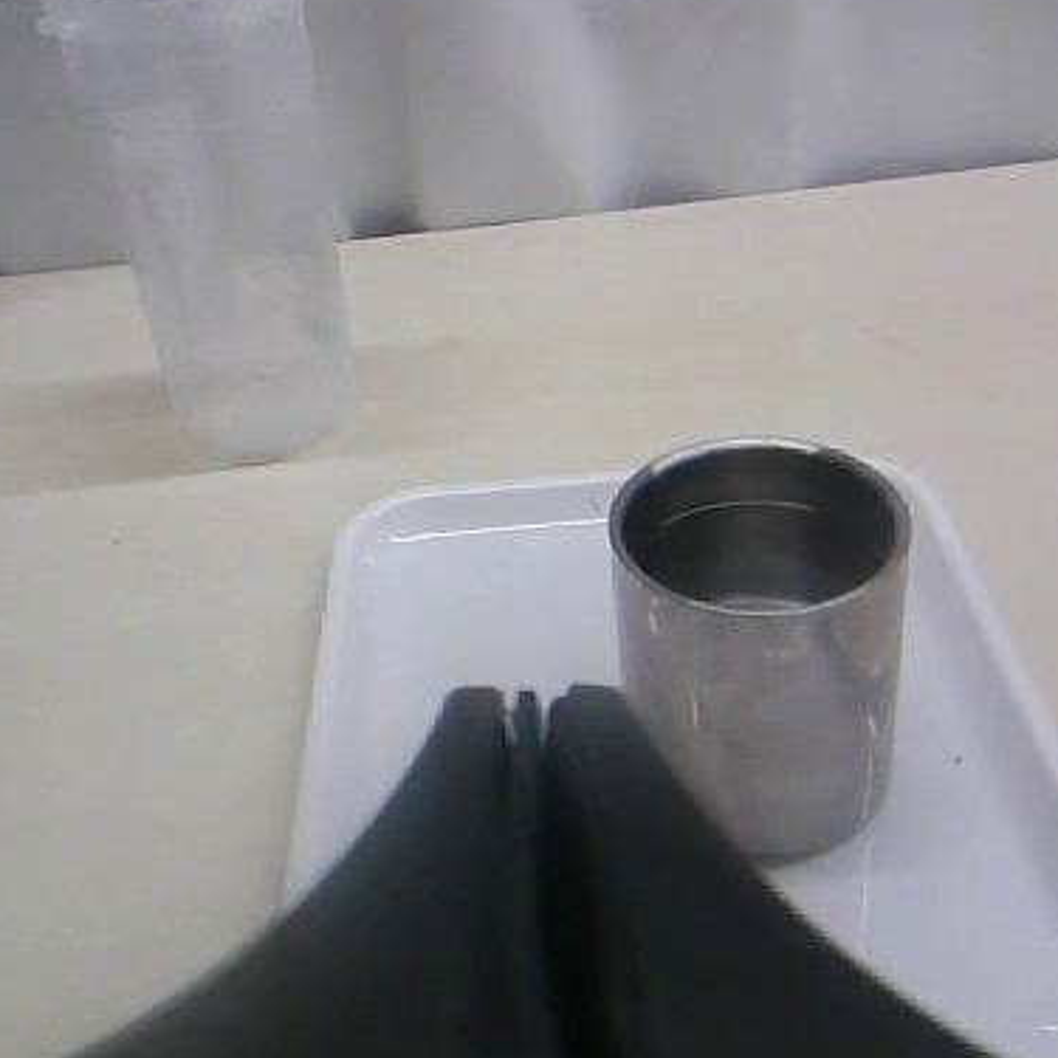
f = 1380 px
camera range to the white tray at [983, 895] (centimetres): 32.3
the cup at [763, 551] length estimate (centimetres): 10.4
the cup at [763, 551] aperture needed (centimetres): 6.4
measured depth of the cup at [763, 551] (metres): 0.365
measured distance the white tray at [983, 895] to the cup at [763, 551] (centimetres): 9.9
